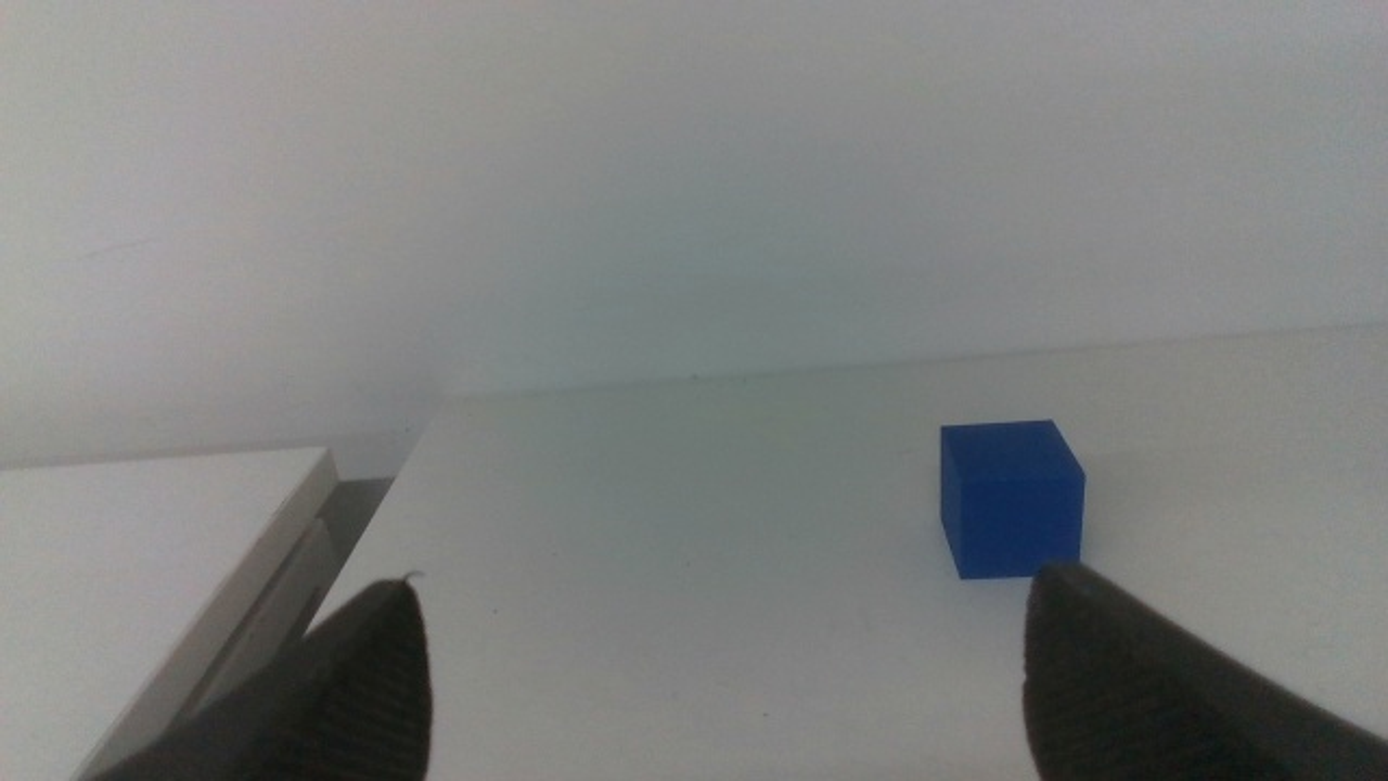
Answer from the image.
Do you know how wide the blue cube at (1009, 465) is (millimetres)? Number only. 56
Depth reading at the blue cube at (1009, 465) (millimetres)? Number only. 405
